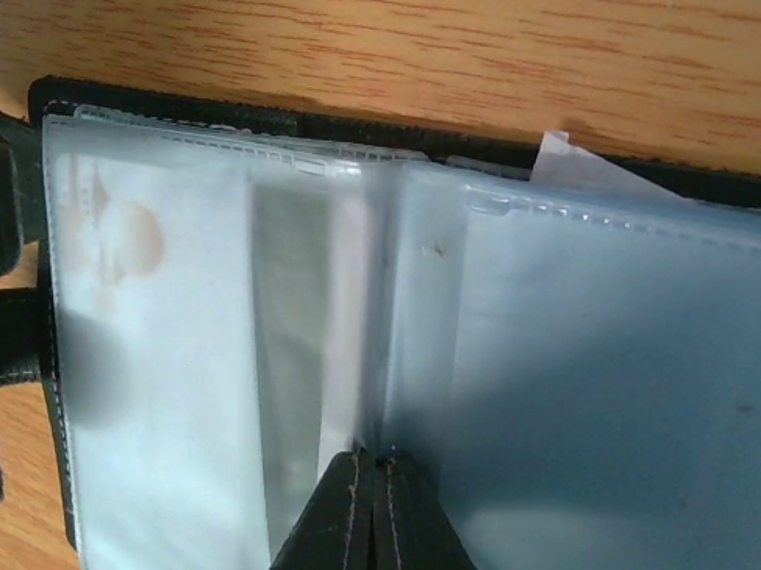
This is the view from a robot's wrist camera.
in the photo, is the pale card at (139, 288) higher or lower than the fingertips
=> Higher.
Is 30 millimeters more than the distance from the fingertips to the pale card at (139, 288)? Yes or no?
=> No.
